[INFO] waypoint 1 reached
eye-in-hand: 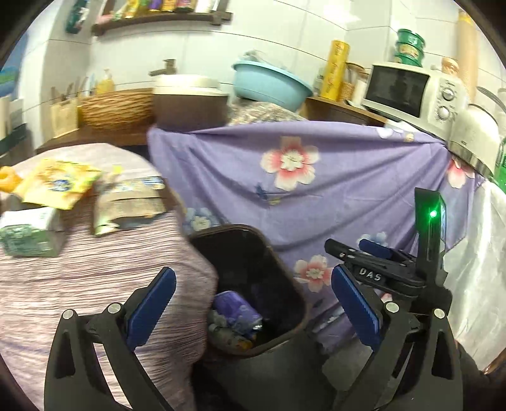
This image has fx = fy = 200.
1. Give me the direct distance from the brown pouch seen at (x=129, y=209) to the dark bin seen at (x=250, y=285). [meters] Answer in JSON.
{"estimate_m": 0.428}
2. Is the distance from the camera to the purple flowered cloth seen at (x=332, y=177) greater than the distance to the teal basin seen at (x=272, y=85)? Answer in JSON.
{"estimate": false}
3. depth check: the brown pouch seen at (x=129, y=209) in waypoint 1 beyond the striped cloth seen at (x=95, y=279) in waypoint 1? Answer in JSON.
{"estimate": true}
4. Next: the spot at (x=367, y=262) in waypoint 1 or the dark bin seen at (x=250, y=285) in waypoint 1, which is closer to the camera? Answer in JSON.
{"estimate": "spot at (x=367, y=262) in waypoint 1"}
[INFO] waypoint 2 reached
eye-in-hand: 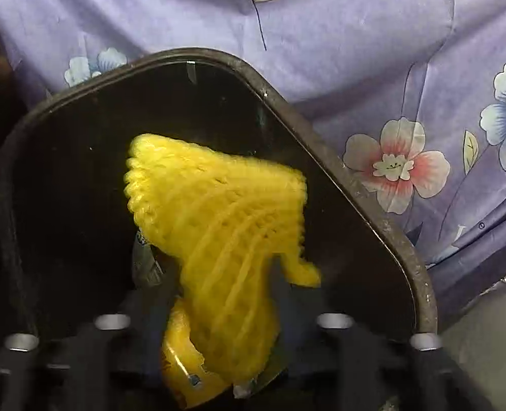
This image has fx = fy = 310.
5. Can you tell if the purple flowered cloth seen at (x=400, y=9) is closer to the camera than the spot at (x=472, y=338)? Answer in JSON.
{"estimate": true}
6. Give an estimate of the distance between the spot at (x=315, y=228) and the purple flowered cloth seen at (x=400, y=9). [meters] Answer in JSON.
{"estimate_m": 0.240}
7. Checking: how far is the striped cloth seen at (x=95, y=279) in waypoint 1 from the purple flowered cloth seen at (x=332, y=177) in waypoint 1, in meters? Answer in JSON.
{"estimate_m": 0.527}
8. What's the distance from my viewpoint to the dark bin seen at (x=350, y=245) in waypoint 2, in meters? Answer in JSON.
{"estimate_m": 0.196}
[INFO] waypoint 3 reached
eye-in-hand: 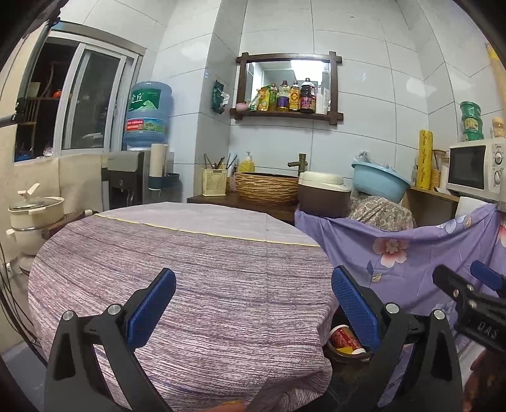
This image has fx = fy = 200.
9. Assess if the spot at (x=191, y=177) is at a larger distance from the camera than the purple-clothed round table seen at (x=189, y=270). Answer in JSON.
{"estimate": true}
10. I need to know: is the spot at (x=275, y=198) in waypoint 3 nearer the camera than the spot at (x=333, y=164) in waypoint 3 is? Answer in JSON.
{"estimate": true}
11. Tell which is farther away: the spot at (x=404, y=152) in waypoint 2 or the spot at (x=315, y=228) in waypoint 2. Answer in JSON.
{"estimate": "spot at (x=404, y=152) in waypoint 2"}
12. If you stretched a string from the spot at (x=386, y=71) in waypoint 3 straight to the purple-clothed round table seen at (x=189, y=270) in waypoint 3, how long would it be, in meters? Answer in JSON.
{"estimate_m": 1.656}
